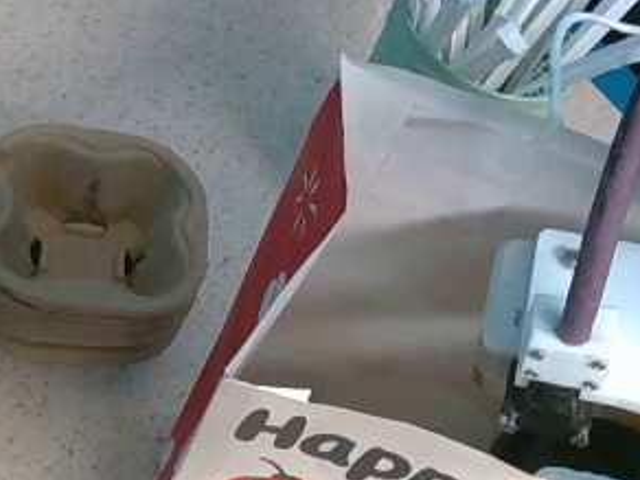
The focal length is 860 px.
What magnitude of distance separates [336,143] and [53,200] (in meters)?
0.230

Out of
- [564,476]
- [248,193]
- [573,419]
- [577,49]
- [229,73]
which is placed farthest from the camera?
[229,73]

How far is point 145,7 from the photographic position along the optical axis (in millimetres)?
614

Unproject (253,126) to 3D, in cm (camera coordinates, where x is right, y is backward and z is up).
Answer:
(-4.5, -58.1, 7.7)

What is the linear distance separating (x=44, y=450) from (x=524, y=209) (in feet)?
0.891

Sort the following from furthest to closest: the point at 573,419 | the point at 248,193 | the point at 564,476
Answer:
the point at 248,193 > the point at 573,419 > the point at 564,476

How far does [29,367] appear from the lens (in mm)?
434

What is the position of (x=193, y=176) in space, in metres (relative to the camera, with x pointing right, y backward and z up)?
(-0.062, -0.426, 0.031)

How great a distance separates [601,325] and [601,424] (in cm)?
3.5

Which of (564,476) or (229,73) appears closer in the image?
(564,476)

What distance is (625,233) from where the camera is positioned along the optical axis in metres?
0.267

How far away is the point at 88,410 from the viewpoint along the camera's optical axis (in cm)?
43.1

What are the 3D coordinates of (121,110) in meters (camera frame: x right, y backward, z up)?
(-0.127, -0.552, 0.083)

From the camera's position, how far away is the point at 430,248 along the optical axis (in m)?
0.279

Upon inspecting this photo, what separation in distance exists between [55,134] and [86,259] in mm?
62

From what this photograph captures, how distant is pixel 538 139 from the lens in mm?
251

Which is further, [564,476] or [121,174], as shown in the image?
[121,174]

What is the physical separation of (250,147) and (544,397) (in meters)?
0.383

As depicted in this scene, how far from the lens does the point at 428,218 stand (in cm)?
27.0

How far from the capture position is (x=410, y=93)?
24.2 cm

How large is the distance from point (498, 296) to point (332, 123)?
0.216ft

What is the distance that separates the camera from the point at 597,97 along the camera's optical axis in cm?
72.5

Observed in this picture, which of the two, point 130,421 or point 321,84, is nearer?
point 130,421
